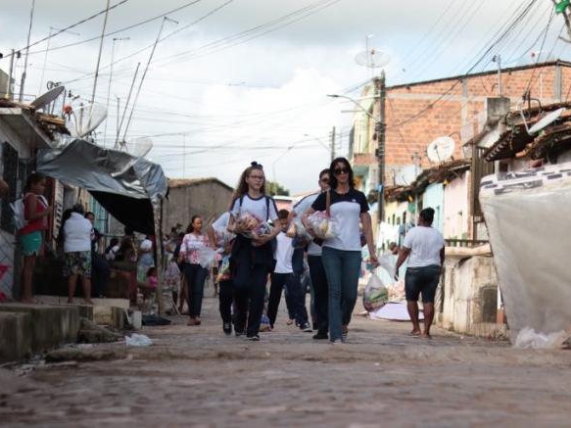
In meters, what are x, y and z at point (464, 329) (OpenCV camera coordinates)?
(2.86, 1.84, 16.19)

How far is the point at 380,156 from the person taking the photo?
36253mm

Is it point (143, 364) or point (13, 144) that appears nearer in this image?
point (143, 364)

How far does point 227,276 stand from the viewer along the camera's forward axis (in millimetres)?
11412

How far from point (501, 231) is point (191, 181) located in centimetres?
4811

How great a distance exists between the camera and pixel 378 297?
15722 mm

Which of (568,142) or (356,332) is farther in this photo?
(568,142)

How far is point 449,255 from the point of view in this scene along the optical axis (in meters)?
18.2

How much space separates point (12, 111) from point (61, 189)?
10.6m

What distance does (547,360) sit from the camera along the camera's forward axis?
841cm

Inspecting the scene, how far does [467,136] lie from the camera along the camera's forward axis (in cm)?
3264

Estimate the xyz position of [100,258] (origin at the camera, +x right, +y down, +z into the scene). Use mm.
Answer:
(-2775, 661, 15259)

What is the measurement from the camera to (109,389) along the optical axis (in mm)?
5951

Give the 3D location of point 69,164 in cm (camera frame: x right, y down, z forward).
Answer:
(-348, -80, 1637)

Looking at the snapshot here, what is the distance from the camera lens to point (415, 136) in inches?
1842

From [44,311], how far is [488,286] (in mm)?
9200

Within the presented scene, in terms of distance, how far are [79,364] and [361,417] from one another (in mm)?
3285

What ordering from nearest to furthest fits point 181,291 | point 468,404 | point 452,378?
point 468,404 → point 452,378 → point 181,291

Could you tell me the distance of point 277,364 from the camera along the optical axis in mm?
7552

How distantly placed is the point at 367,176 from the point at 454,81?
10188 mm

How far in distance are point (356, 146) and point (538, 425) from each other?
57023 mm

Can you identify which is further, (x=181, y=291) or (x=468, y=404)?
(x=181, y=291)

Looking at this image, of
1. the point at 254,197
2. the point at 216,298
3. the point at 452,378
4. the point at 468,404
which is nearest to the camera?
the point at 468,404
